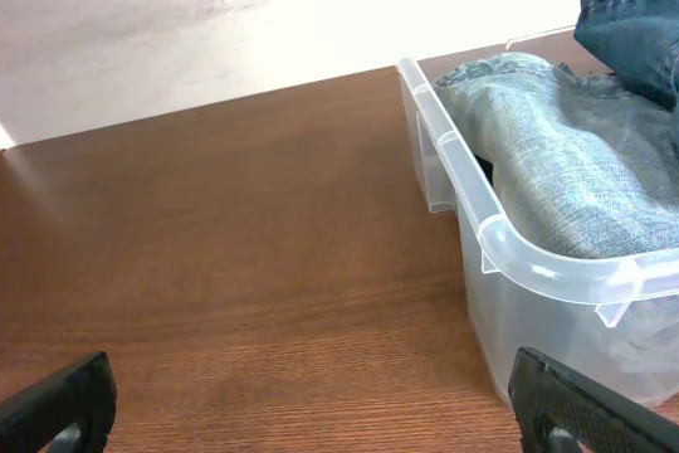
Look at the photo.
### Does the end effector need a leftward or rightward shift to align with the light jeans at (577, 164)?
Right

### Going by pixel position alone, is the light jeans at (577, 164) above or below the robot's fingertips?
Above

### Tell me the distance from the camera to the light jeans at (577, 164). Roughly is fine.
19 centimeters

